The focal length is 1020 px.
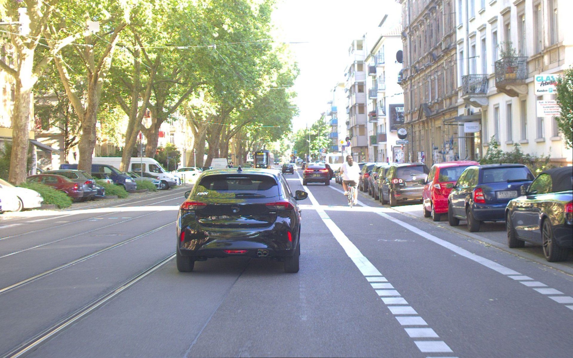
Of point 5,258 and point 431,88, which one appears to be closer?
point 5,258

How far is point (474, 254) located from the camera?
17451 millimetres

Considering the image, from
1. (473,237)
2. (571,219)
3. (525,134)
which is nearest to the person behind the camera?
(571,219)

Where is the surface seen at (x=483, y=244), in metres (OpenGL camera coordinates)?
(3.80, -1.32, -19.57)

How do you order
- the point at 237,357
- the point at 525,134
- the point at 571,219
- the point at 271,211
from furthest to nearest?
the point at 525,134 > the point at 571,219 > the point at 271,211 > the point at 237,357

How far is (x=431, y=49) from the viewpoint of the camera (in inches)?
3009

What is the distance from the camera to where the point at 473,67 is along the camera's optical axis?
190 feet

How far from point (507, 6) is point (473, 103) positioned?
21.5 feet

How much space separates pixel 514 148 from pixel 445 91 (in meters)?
22.4

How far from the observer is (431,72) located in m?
76.1

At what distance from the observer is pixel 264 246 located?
43.5 ft

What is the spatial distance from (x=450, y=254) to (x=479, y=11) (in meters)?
40.8

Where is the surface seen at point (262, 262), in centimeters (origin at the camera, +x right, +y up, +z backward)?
(-30, -119, -1405)

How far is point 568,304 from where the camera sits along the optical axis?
1108cm

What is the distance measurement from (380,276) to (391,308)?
2.99 metres

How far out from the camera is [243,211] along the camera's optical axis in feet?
43.6

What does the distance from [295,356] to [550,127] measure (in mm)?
35377

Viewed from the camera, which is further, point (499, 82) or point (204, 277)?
point (499, 82)

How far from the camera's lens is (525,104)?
45.5m

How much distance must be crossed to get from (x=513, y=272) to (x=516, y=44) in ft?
99.6

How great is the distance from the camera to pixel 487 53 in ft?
179

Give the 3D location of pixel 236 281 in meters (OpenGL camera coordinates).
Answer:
(-0.63, -1.37, -13.30)

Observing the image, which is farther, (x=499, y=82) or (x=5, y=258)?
(x=499, y=82)
